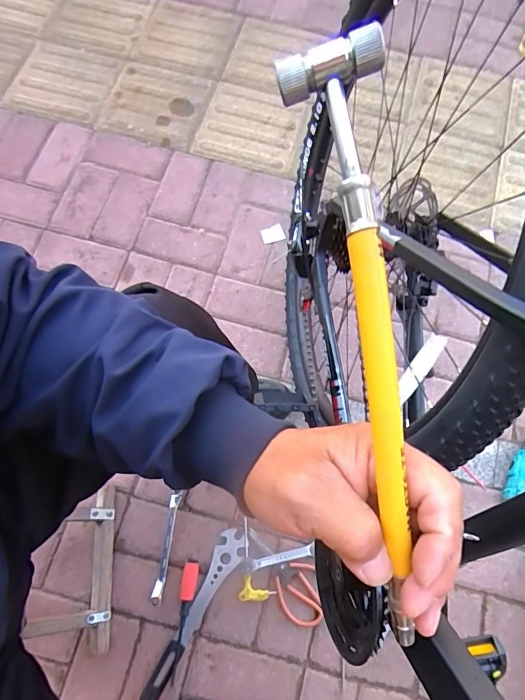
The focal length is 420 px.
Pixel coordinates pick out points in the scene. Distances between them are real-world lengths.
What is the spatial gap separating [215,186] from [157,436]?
892 mm

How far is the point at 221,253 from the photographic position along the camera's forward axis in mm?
972

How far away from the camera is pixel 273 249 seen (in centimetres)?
97.2

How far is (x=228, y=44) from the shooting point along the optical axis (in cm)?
118.5

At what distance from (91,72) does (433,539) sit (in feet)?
4.330

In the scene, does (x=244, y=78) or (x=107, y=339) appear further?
(x=244, y=78)

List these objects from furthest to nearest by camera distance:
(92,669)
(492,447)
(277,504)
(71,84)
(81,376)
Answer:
(71,84) > (492,447) > (92,669) > (81,376) > (277,504)

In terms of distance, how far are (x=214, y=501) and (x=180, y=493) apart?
0.066 meters

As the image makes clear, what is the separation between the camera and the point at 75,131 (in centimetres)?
108.6

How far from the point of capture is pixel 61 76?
1.135 m

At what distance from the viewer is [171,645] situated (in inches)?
27.33

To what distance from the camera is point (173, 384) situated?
10.00 inches

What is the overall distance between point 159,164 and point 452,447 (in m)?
0.959

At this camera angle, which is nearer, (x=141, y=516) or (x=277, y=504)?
(x=277, y=504)

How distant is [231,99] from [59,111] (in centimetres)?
41.9

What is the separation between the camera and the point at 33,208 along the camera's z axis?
1.026 m

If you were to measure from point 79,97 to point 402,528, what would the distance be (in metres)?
1.275

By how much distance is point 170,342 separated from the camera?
27.9 cm

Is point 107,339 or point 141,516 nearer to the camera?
point 107,339

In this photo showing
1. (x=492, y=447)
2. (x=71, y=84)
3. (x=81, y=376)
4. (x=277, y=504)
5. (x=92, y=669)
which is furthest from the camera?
(x=71, y=84)

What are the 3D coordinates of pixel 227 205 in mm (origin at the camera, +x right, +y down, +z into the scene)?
(-79, -331, 1025)

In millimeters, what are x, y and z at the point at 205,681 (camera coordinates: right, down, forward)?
(-100, 579, 679)

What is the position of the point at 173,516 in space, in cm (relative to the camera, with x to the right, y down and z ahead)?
(-16.7, 31.5, 76.7)
